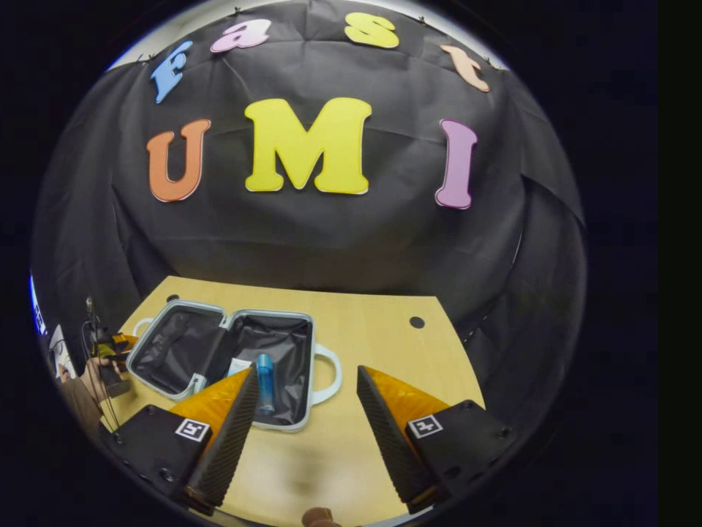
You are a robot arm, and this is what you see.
Operator: Which one is closer to the lens, the suitcase at (227, 359) or the surface at (325, 175), in this image?
Robot: The suitcase at (227, 359).
Operator: Work out whether the surface at (322, 296) or the surface at (314, 195) is the more distant one.
Robot: The surface at (322, 296).
Operator: Could you estimate how far the surface at (333, 243) is from the camera? [metres] Round it.
Robot: 0.78 metres.
Operator: When you look at this picture and think about how far things are from the camera, which would you say is nearer, the surface at (390, 166) or the surface at (479, 321)?
Robot: The surface at (390, 166).
Operator: Measure the straight-line distance from the surface at (333, 243) to the surface at (390, 166). [metres] Round it.
Robot: 0.34 metres.
Operator: From this vantage point, how far off is the surface at (262, 336)? [metres] Round it.
Robot: 0.57 metres.
